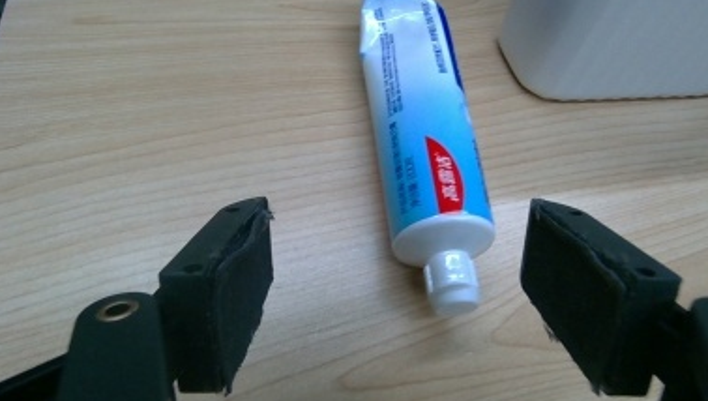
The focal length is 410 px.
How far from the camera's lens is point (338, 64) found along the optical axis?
23.0cm

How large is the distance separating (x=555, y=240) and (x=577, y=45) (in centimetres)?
15.4

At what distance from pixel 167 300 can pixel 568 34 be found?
0.687 ft

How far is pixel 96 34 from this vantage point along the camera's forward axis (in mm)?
226

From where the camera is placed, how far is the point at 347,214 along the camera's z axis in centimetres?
17.6

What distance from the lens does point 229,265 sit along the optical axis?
74 mm

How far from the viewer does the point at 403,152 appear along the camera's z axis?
0.158 metres

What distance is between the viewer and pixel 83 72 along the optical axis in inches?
8.23

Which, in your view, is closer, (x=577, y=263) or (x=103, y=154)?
(x=577, y=263)

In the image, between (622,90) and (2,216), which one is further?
(622,90)

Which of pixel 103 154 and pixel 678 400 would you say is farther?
pixel 103 154

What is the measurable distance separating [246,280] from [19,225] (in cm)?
13.5

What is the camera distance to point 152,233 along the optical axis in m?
0.163

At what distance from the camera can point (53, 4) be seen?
238 millimetres

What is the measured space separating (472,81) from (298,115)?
10.3cm

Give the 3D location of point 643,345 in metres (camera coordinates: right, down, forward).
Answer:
(0.050, 0.025, 0.068)

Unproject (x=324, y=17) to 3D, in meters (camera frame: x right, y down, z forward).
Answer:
(-0.018, -0.115, 0.254)

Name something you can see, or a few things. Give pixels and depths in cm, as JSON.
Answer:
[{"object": "white cap", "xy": [452, 283], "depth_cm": 13.4}]
